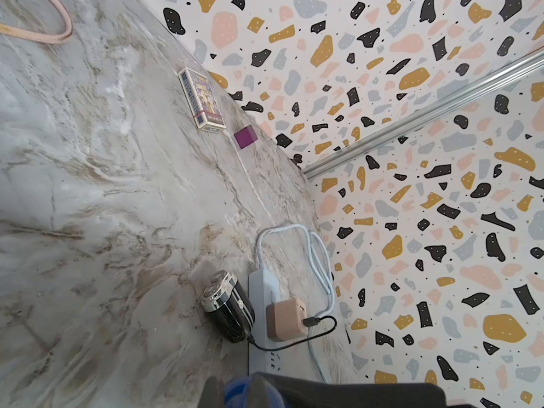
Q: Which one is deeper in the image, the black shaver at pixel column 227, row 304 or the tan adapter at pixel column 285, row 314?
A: the tan adapter
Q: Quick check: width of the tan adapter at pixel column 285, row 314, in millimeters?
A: 49 millimeters
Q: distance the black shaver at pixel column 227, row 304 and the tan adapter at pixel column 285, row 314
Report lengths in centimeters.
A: 8.9 centimeters
